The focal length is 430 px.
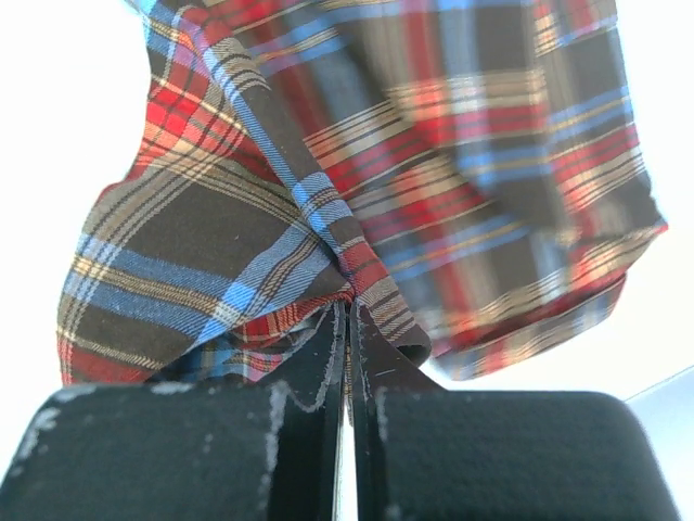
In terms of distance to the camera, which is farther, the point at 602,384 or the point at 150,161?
the point at 602,384

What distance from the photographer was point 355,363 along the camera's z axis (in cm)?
9.3

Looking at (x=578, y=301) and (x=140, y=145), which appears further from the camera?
(x=578, y=301)

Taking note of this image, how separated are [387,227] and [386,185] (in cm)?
2.9

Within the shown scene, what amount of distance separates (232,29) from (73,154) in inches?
4.81

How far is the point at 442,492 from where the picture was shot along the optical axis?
3.0cm

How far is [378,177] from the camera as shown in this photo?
11.30 inches

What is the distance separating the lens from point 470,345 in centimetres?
32.9

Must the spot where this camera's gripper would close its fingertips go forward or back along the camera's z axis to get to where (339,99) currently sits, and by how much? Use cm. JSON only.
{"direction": "forward", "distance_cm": 12.1}

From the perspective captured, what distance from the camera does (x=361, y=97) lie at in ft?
0.89

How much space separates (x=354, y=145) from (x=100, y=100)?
0.15 metres

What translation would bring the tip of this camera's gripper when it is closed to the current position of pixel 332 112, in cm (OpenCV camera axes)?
(-1.1, -10.8, 12.1)

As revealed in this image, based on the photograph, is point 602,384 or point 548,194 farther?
point 602,384

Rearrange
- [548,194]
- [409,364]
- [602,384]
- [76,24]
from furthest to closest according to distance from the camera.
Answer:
[602,384]
[548,194]
[76,24]
[409,364]

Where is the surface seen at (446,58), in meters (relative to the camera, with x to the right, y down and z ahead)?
(0.061, -0.127, 0.274)

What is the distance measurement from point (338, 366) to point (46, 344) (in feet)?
0.90

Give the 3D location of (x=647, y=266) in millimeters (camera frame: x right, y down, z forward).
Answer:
(263, 10, 374)

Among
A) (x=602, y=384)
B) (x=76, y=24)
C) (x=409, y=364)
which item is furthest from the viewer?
(x=602, y=384)

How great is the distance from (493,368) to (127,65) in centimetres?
32.8

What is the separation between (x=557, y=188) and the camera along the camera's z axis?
1.027 ft

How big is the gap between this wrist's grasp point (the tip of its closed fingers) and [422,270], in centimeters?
16.7

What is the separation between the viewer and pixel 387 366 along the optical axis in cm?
8.9

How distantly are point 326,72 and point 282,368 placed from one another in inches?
8.78

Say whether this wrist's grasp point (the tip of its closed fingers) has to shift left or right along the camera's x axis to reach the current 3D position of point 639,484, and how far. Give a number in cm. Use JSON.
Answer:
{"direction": "right", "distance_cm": 2.2}

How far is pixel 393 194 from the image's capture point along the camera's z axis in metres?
0.29

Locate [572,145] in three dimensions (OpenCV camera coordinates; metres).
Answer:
(0.166, -0.083, 0.319)

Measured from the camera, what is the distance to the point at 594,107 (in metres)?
0.32
